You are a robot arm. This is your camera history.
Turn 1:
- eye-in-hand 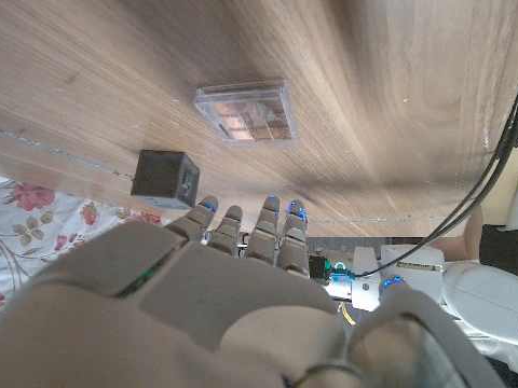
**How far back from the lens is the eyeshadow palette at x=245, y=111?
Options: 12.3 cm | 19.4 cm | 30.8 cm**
19.4 cm

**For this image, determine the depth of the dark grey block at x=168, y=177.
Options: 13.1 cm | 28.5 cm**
28.5 cm

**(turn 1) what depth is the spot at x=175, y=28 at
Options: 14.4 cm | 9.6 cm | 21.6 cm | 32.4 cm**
14.4 cm

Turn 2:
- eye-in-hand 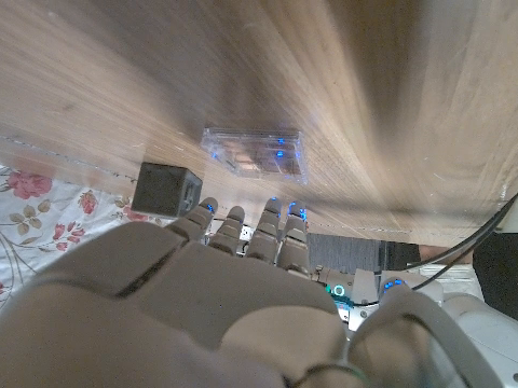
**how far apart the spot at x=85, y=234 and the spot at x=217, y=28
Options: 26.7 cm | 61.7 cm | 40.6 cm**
61.7 cm

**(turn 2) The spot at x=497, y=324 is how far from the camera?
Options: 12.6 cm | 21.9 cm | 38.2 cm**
21.9 cm

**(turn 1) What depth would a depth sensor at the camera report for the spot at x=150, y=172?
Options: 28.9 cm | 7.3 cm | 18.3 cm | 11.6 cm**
28.9 cm

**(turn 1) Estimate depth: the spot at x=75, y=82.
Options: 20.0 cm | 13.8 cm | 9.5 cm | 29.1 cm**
20.0 cm

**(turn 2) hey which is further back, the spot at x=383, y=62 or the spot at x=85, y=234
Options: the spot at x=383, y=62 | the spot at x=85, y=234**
the spot at x=85, y=234

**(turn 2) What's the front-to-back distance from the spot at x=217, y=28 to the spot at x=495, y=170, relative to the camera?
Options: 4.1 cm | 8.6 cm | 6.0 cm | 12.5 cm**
6.0 cm

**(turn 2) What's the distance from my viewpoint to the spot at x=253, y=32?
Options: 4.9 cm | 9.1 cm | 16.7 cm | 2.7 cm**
9.1 cm

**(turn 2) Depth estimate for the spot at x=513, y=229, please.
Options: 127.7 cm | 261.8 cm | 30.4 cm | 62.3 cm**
127.7 cm

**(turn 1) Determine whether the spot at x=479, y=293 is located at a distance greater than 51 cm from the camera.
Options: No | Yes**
No

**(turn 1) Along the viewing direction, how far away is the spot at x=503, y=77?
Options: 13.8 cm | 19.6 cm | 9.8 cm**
13.8 cm

